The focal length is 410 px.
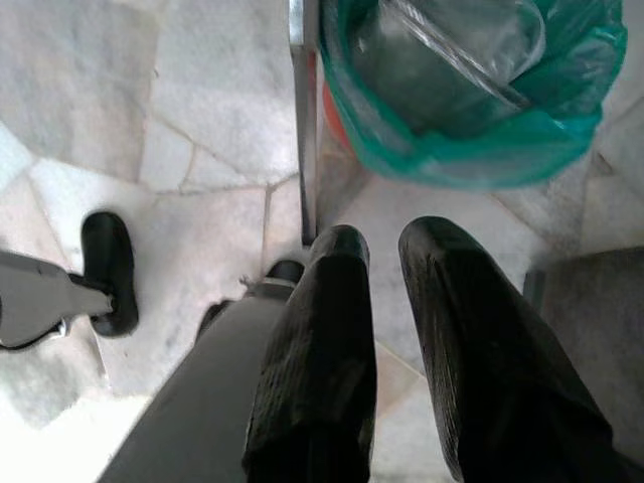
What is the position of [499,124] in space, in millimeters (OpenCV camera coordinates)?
(145, -94, 341)

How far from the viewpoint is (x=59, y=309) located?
1.578 ft

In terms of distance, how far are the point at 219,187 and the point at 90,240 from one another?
210 millimetres

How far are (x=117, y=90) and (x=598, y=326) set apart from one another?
27.89 inches

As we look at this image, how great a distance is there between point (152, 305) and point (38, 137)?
1.011 ft

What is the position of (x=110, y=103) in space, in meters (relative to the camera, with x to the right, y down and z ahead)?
(-0.325, -0.203, 0.612)

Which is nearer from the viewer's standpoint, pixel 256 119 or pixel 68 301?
pixel 68 301

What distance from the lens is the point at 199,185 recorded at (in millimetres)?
624

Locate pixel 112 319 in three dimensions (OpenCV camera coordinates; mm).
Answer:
(-320, 124, 609)

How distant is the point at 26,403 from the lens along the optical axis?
0.65 metres

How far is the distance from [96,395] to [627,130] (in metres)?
0.94

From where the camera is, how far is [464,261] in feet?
0.23

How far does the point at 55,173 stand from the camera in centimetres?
62.1

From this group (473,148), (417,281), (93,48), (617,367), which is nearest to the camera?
(417,281)

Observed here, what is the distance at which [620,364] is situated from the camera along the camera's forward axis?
40.6 centimetres

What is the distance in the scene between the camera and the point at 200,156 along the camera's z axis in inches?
24.44

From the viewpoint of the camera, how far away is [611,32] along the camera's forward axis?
0.36 meters

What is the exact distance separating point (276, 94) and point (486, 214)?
0.37 meters

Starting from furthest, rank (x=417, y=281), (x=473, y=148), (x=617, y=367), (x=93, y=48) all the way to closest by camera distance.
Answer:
(x=93, y=48) → (x=617, y=367) → (x=473, y=148) → (x=417, y=281)

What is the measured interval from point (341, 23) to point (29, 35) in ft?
1.78

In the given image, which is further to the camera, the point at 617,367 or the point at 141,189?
the point at 141,189

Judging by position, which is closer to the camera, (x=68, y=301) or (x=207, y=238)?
(x=68, y=301)

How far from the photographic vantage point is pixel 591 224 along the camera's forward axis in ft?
2.12
